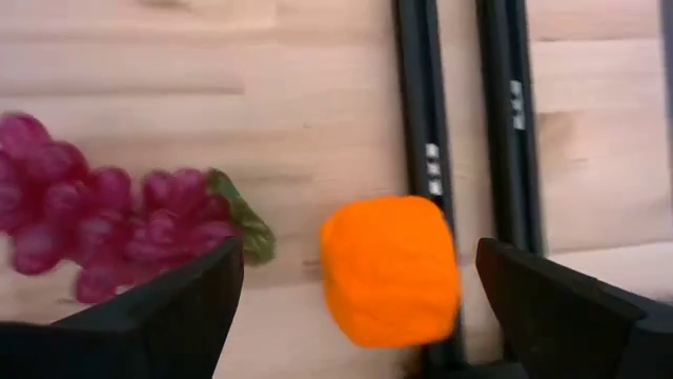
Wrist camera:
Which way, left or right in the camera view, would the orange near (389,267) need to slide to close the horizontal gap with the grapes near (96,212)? Left.
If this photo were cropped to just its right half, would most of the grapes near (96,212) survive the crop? No.
